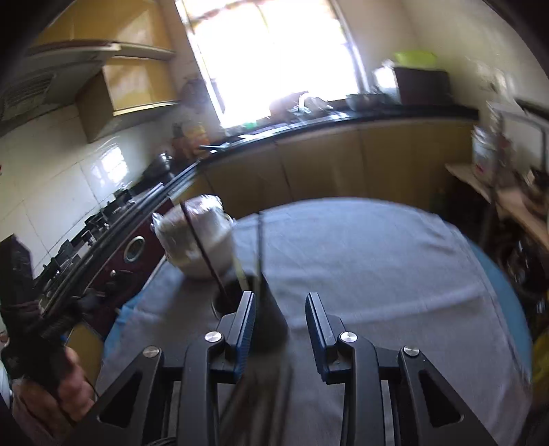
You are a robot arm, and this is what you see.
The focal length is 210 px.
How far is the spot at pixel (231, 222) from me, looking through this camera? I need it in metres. The spot at pixel (231, 222) is at a depth of 0.469 m.
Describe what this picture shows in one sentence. A dark gripper reaches toward a dark container holding stick-like items on a grey-covered surface in a kitchen, with a white plastic bag behind it.
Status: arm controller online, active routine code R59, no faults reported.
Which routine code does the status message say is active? Routine code R59
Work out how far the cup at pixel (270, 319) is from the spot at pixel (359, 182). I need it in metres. The direct distance between the cup at pixel (270, 319) and the spot at pixel (359, 182) works out to 0.997 m.
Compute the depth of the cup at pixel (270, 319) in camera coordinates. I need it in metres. The photo places the cup at pixel (270, 319) at a depth of 0.257 m.
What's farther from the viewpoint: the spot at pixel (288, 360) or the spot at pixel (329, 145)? Of the spot at pixel (288, 360) and the spot at pixel (329, 145), the more remote from the camera is the spot at pixel (329, 145).
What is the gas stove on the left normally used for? It is used for cooking and heating food.
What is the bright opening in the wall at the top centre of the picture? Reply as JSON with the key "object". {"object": "window"}
